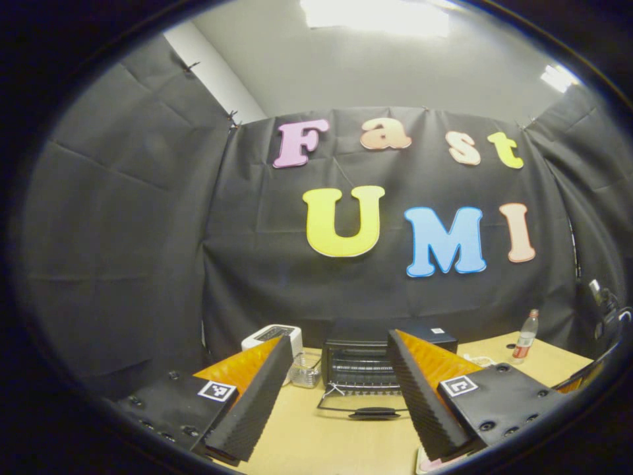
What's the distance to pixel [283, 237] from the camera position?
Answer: Approx. 902 millimetres.
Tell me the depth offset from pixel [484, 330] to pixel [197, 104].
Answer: Approx. 268 millimetres.
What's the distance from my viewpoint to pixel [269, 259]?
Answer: Approx. 890 millimetres.
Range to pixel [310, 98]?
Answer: Approx. 1985 millimetres.
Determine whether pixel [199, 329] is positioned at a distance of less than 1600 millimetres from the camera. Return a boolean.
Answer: True
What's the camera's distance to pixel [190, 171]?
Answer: Approx. 876 millimetres.
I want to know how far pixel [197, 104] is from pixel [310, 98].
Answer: Approx. 1592 millimetres.
